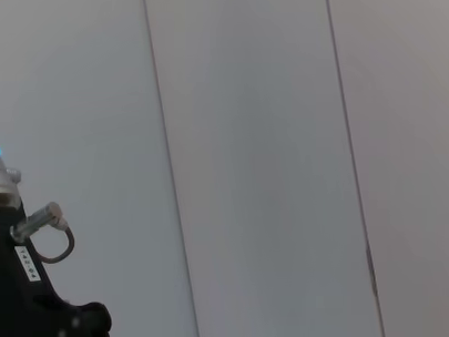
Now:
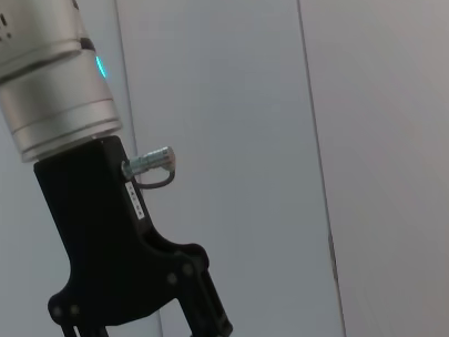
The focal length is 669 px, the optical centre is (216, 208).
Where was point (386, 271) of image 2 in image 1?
[427, 285]
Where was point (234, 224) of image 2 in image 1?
[269, 237]
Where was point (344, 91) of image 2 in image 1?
[378, 100]
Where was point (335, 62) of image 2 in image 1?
[368, 71]
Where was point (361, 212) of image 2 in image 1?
[400, 224]
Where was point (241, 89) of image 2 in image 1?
[272, 100]
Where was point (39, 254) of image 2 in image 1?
[76, 270]
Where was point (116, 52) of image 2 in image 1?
[148, 66]
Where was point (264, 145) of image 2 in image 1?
[297, 157]
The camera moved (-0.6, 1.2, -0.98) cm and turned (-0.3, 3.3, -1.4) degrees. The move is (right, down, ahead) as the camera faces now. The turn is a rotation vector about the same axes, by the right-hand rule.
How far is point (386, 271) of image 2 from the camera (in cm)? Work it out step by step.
In image 1: (427, 285)
Lens distortion: small
Corrected for the turn = (427, 285) rotated by (0.3, -3.3, 1.4) degrees = (383, 285)
Parallax in y = 285 − 271 = 14 px
Pixels from centre = 285 − 208 = 77 px
Depth = (focal length × move down − pixels from centre × move ahead) / parallax = (669 × 1.2 − 77 × (-0.98)) / 14 = (802.8 − (-75.46)) / 14 = 878.26 / 14 = 62.7 cm
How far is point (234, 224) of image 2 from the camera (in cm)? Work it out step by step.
In image 1: (269, 237)
Lens distortion: small
Corrected for the turn = (269, 237) rotated by (0.3, -3.3, 1.4) degrees = (230, 234)
Parallax in y = 234 − 224 = 10 px
Pixels from centre = 234 − 208 = 26 px
Depth = (focal length × move down − pixels from centre × move ahead) / parallax = (669 × 1.2 − 26 × (-0.98)) / 10 = (802.8 − (-25.48)) / 10 = 828.28 / 10 = 82.8 cm
